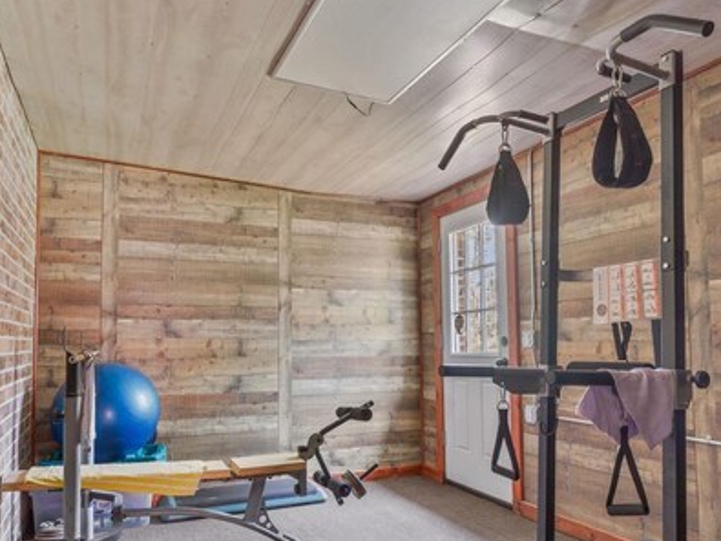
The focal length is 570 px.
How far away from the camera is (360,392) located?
183 inches

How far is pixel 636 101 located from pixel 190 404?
3394mm

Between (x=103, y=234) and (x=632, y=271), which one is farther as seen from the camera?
(x=103, y=234)

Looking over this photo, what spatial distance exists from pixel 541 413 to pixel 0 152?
2594 millimetres

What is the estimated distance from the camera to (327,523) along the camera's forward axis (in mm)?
3464

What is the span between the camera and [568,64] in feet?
8.68

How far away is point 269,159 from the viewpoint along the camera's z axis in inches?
153

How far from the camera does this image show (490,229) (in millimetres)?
4174

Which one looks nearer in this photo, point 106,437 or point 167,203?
point 106,437

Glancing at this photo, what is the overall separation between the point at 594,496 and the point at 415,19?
264 cm

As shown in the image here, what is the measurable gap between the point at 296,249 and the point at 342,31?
8.11 ft

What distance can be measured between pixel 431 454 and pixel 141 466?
2671mm

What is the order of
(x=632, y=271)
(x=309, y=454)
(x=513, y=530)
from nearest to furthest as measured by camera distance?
(x=632, y=271), (x=309, y=454), (x=513, y=530)

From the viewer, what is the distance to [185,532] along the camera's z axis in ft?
10.8

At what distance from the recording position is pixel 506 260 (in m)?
3.93

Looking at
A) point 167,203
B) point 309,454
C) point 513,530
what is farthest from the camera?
point 167,203

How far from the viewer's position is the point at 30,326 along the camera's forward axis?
11.3ft

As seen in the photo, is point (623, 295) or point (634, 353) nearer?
point (623, 295)

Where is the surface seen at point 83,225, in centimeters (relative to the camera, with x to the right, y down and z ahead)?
(-191, -30, 388)

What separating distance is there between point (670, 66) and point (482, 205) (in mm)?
2251

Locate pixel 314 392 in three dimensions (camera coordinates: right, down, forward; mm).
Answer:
(-369, 977, 4496)

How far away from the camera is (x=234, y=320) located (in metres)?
4.26

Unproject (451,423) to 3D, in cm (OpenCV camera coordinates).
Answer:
(72, 121, 446)
